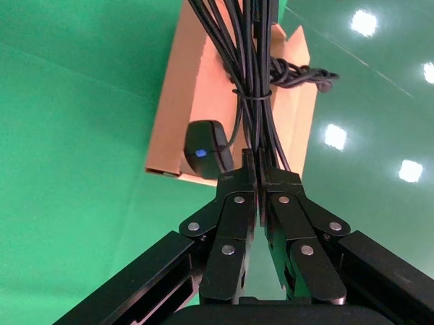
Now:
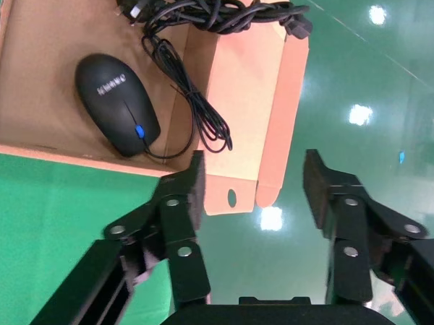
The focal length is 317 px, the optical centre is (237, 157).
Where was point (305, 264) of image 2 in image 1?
hidden
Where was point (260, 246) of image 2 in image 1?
hidden
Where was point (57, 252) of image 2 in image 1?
[134, 232]
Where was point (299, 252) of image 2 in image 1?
hidden
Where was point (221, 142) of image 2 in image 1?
hidden
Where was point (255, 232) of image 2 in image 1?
hidden
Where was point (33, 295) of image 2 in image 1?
[114, 261]
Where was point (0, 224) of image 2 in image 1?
[102, 203]
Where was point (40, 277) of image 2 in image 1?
[120, 249]
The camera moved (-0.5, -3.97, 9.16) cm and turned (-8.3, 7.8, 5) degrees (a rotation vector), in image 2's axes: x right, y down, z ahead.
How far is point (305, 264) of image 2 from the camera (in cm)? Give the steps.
Match in image 1: hidden, so can't triangulate
Depth by eye ≈ 57.6 cm
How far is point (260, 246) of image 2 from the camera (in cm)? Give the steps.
Match in image 1: hidden, so can't triangulate
Depth by eye ≈ 49.5 cm
